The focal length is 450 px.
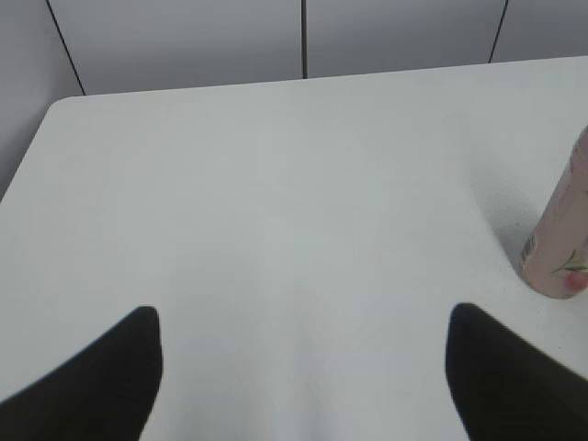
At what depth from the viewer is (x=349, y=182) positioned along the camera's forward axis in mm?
499

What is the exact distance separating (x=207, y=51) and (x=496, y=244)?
0.50 meters

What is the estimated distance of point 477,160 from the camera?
20.32 inches

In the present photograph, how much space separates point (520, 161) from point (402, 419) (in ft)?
1.08

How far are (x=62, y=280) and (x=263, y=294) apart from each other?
0.611ft

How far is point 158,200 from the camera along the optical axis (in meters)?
0.49

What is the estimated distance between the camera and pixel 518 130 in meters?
0.55

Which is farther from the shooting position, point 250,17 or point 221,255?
point 250,17

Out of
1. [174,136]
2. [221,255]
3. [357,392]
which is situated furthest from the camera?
[174,136]

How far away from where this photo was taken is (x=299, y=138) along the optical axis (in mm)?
560

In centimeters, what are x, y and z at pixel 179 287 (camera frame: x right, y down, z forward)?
(-10.3, 7.4, 40.9)

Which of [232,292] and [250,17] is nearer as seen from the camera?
[232,292]

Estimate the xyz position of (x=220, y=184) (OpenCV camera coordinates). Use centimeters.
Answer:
(-8.3, -2.4, 50.4)

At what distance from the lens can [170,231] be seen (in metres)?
0.46

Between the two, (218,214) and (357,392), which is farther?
(218,214)

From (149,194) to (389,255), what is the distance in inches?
10.42

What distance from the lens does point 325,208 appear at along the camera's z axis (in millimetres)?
472

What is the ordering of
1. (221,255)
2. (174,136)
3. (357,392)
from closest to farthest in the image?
(357,392), (221,255), (174,136)

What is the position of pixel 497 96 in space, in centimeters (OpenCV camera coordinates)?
(27.0, -14.6, 60.5)

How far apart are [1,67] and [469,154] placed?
56.1 cm

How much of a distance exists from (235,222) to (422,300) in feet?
0.64

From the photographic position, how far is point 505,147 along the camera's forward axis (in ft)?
1.74

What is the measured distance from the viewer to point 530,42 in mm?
734
